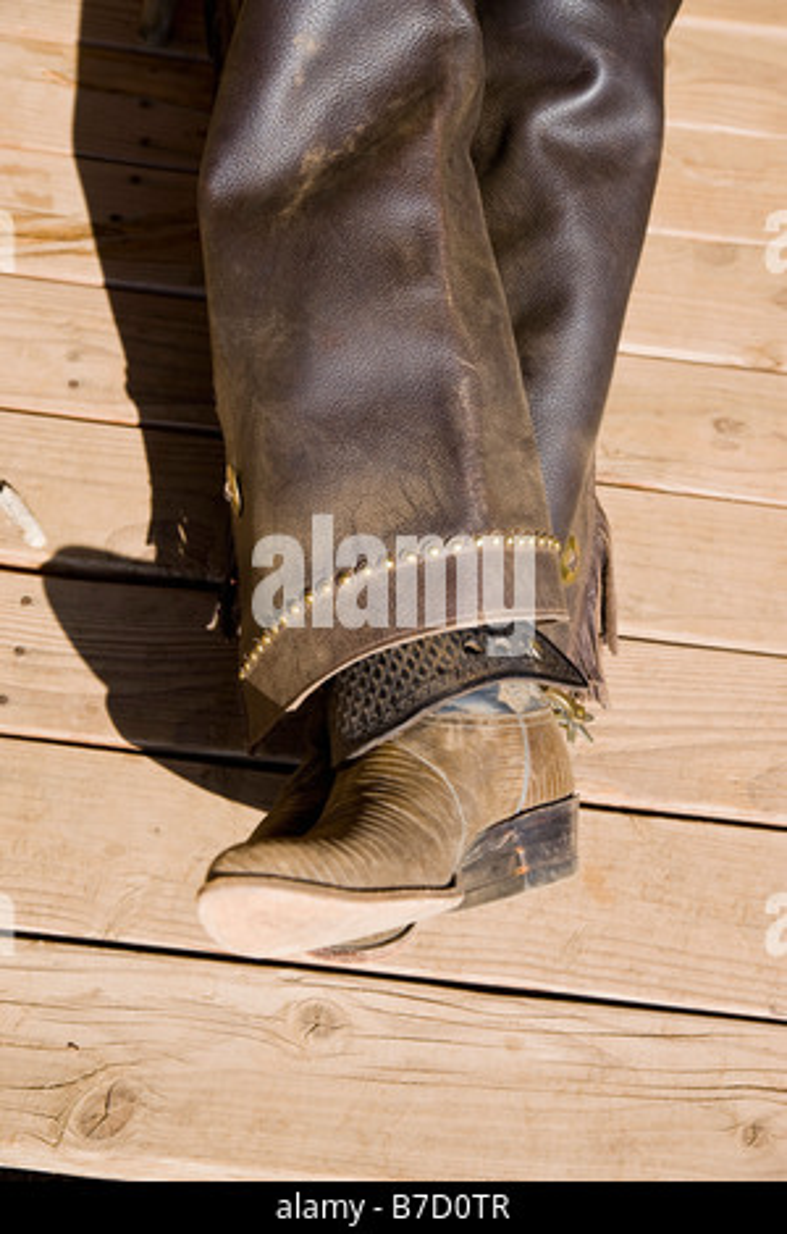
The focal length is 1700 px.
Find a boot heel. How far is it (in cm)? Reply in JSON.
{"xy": [520, 854], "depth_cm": 110.6}
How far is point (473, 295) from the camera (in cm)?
105.9
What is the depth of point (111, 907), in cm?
122.7
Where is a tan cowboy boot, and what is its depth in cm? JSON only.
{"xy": [405, 836], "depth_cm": 100.0}
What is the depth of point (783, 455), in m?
1.428
